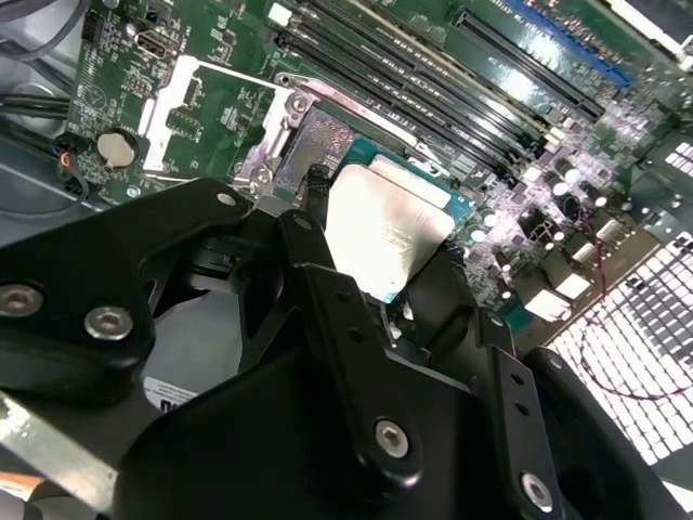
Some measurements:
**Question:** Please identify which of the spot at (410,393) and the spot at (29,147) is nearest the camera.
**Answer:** spot at (410,393)

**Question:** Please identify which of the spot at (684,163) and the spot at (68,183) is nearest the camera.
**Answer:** spot at (684,163)

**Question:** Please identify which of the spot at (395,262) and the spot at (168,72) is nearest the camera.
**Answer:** spot at (395,262)

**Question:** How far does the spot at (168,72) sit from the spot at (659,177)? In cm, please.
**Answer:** 26.4

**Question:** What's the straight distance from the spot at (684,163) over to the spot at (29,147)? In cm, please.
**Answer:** 36.5

